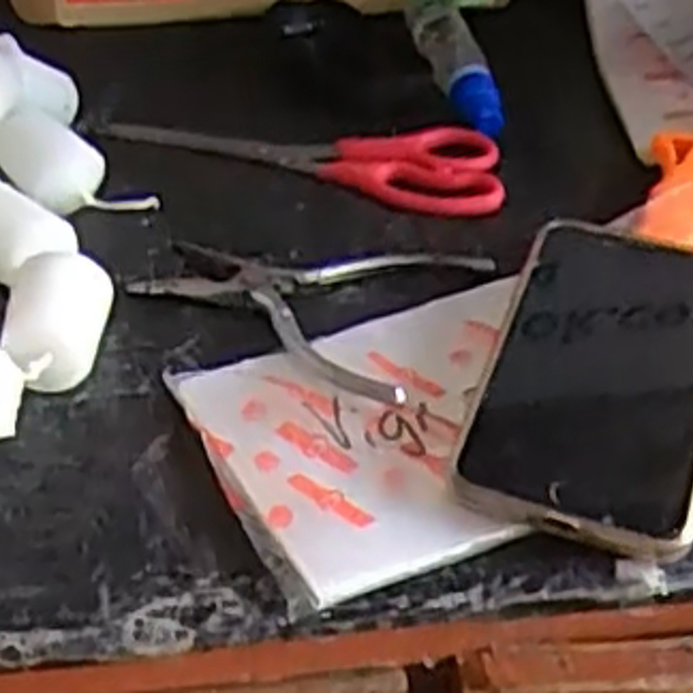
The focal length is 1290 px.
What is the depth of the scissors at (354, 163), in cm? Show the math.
Edge pixels: (94, 132), (492, 140)
Real span across the view ≈ 19.2 cm
Apparent span = √((492 − 94)² + (140 − 132)²) = 398 px
Depth = focal length × real span / apparent span = 1290 × 19.2 / 398 = 62.2 cm
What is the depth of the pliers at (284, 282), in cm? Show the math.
Edge pixels: (176, 249), (496, 263)
Real span across the view ≈ 12.9 cm
Apparent span = √((496 − 176)² + (263 − 249)²) = 320 px
Depth = focal length × real span / apparent span = 1290 × 12.9 / 320 = 52.0 cm
